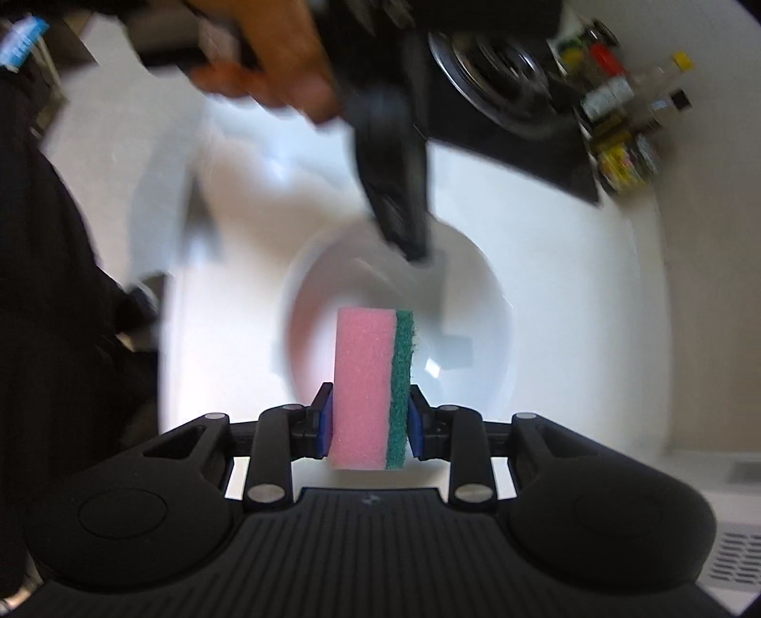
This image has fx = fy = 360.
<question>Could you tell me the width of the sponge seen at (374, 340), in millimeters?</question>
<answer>25 mm</answer>
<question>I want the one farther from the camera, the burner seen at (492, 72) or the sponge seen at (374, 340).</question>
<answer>the burner</answer>
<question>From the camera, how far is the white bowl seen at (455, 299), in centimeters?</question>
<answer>26.8 cm</answer>
